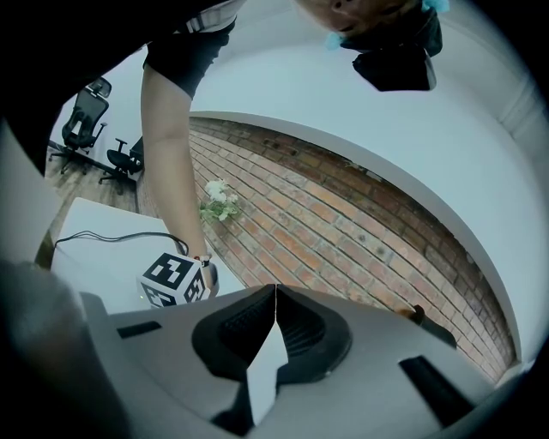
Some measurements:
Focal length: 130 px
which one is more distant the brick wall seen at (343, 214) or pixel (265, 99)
pixel (265, 99)
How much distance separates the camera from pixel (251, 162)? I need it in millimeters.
649 mm
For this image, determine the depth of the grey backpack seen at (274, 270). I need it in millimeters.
I can't see the grey backpack here.
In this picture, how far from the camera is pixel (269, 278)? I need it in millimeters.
490 mm
